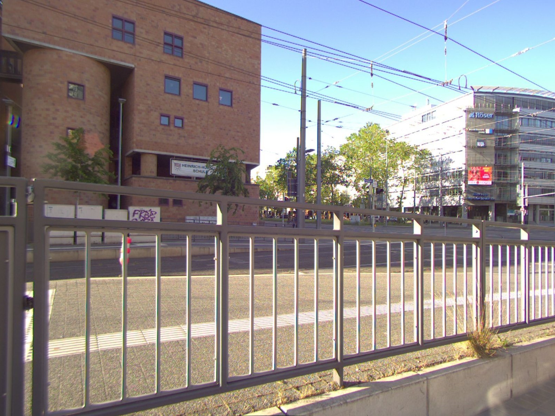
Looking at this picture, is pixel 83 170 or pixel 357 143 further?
pixel 357 143

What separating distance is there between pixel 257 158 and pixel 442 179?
52.0 metres

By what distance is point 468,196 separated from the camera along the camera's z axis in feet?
216

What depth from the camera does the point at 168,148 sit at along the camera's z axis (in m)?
29.4

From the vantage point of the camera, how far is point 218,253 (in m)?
11.5

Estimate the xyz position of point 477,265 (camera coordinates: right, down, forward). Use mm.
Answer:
(5531, 1533, 9519)

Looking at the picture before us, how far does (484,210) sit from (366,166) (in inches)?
1143

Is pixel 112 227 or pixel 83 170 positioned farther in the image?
pixel 83 170

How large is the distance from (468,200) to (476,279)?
69361 mm

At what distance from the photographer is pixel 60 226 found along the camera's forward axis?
38.8 feet

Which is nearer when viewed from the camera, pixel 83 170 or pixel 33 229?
pixel 33 229

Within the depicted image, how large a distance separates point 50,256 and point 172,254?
10.9 feet

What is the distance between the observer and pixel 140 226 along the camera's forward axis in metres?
13.3

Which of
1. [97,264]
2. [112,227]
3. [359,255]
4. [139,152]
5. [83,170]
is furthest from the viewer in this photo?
[139,152]

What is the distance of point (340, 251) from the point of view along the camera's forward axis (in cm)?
1243

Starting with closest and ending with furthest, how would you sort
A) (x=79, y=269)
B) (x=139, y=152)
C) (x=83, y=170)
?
(x=79, y=269) < (x=83, y=170) < (x=139, y=152)

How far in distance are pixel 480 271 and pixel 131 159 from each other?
108 feet

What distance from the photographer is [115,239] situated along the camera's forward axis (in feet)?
42.0

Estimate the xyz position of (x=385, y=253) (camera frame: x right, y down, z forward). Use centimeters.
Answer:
(377, 153, 1202)

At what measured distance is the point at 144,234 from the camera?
13364 mm

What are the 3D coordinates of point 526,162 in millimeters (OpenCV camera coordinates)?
(48386, -8546, 67335)

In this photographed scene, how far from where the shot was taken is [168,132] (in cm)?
2943

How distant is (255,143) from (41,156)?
1807 centimetres
